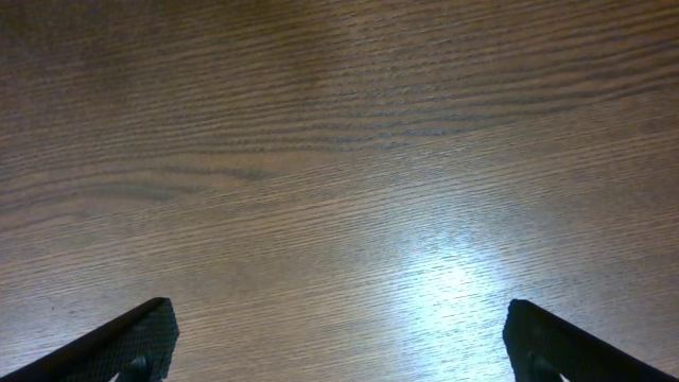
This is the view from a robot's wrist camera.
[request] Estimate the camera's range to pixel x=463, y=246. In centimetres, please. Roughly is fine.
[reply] Approx. 20 cm
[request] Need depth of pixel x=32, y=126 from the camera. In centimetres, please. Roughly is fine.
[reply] Approx. 17 cm
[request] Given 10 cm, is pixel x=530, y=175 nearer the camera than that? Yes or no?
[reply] No
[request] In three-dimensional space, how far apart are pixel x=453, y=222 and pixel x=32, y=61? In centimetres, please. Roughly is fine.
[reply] Approx. 23 cm
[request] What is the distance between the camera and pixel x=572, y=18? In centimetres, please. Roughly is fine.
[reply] Approx. 17 cm
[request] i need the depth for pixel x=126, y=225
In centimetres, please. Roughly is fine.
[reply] Approx. 19 cm
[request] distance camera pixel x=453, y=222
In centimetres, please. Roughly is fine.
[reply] Approx. 20 cm
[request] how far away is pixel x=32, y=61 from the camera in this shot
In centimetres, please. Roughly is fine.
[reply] Approx. 16 cm
